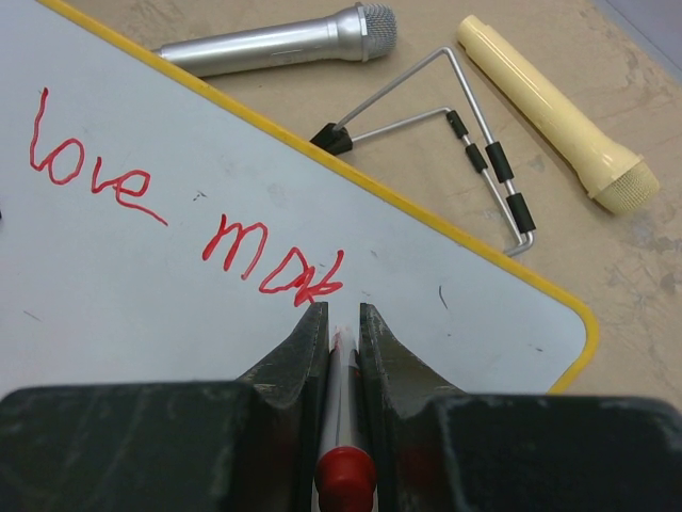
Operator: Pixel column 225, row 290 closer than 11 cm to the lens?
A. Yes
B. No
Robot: B. No
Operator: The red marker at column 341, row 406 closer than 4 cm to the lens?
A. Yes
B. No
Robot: B. No
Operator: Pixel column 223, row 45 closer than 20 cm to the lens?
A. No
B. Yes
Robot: A. No
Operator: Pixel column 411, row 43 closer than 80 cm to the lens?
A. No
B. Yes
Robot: B. Yes
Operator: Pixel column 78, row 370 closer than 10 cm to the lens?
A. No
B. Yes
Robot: A. No
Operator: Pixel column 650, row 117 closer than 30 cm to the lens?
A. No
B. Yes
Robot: A. No
